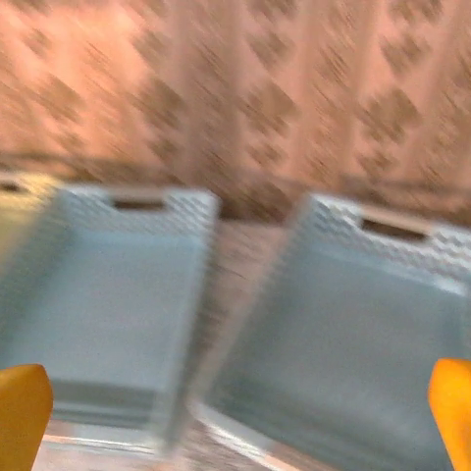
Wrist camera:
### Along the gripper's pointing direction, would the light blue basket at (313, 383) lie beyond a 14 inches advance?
no

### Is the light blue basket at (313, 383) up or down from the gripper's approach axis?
down

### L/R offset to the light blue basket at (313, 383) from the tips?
right by 3 inches

